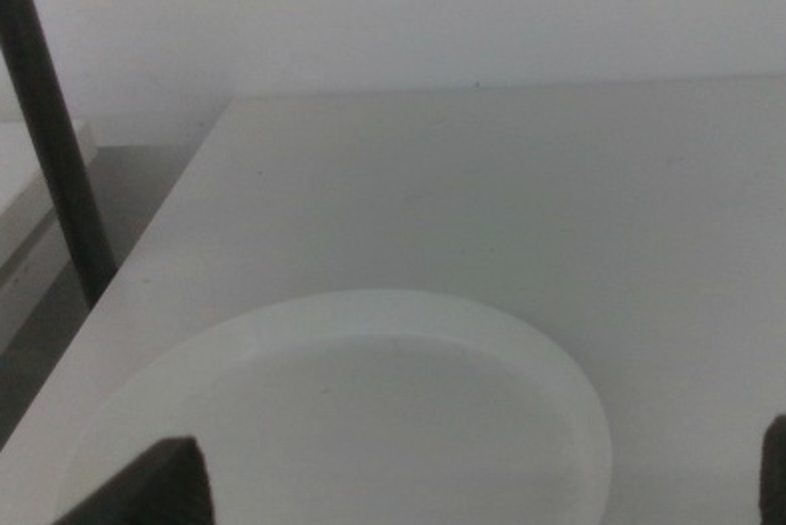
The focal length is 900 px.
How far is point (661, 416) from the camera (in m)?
0.343
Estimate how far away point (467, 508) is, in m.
0.307
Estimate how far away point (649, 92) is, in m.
0.616
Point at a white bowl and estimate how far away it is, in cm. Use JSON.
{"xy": [348, 442], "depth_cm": 33.9}
